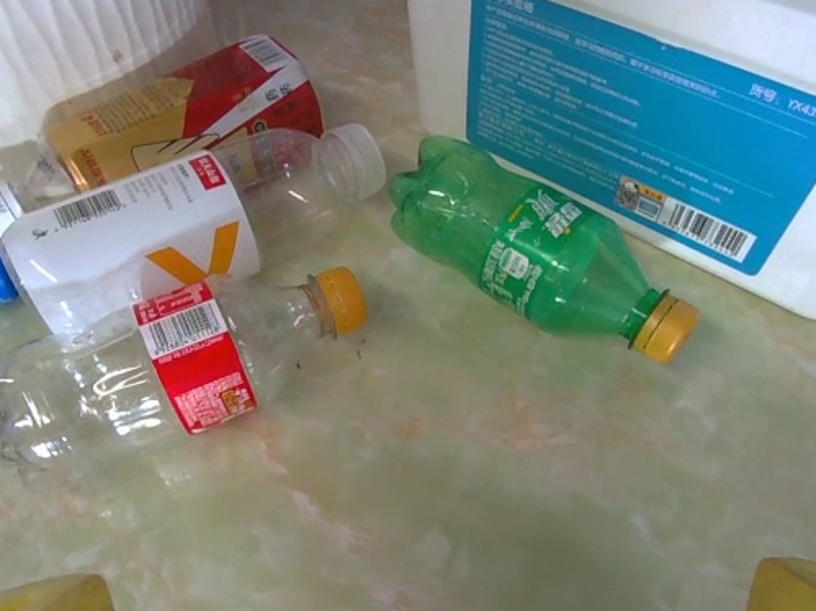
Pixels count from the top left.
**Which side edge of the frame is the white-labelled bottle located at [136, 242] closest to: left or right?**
Left.

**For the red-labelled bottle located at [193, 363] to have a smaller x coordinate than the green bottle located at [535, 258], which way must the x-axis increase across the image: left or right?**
Right.

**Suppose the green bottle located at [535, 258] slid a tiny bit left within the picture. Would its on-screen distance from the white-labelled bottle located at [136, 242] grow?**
No.

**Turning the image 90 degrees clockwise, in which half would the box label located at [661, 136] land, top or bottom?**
Bottom.

